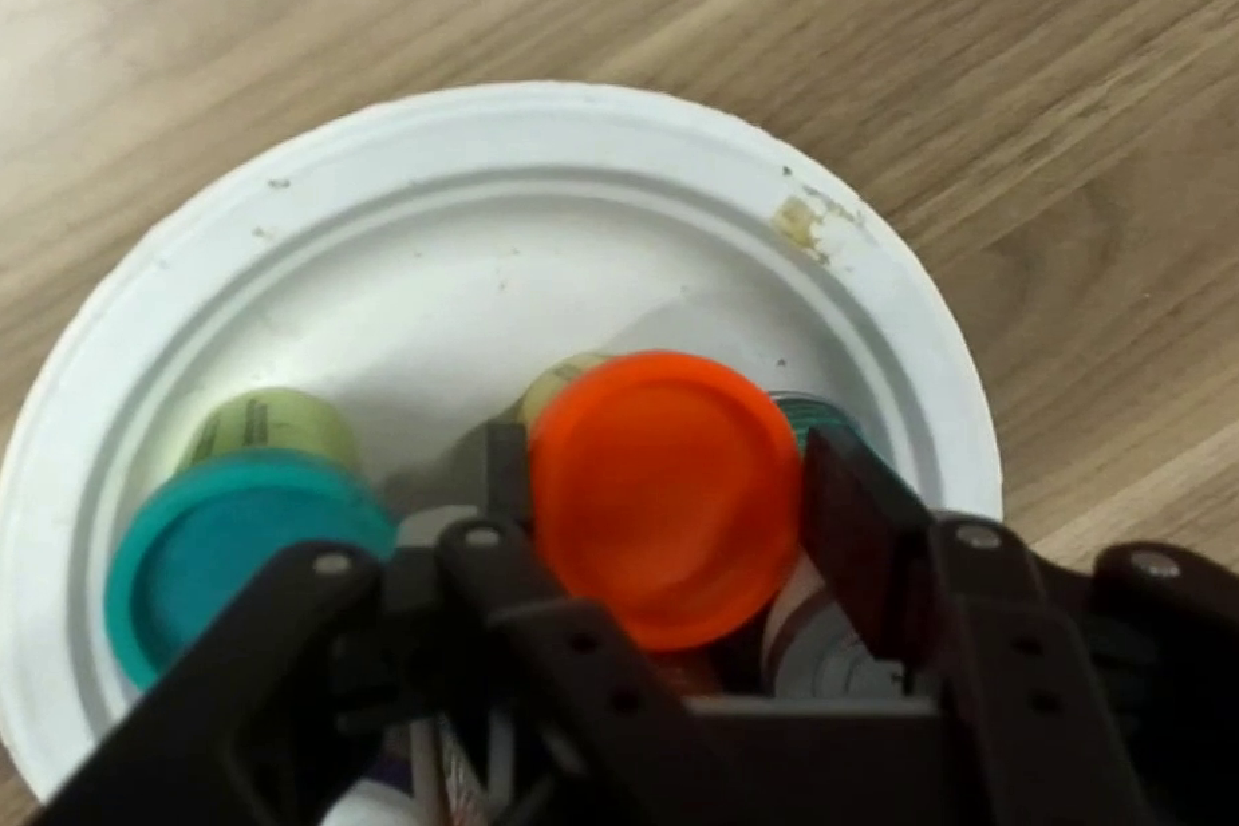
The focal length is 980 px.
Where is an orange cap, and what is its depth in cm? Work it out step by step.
Pixel: (669, 497)
Edges: (660, 350), (677, 652)
Apparent size = sqrt((677 - 660)^2 + (652 - 350)^2) = 302 px
True size ≈ 5.1 cm
Distance from the camera = focal length * true size / apparent size = 980 * 5.1 / 302 = 16.5 cm
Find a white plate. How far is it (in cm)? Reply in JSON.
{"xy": [488, 263], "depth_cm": 20.6}
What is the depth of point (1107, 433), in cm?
24.1
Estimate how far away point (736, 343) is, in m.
0.218
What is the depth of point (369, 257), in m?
0.198
